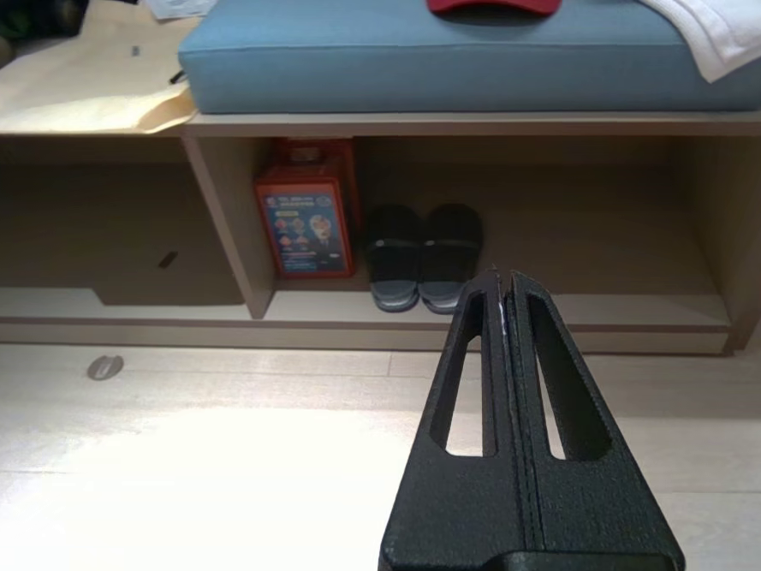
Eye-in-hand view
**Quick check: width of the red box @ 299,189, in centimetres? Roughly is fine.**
~13 centimetres.

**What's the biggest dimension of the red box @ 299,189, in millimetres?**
~196 millimetres.

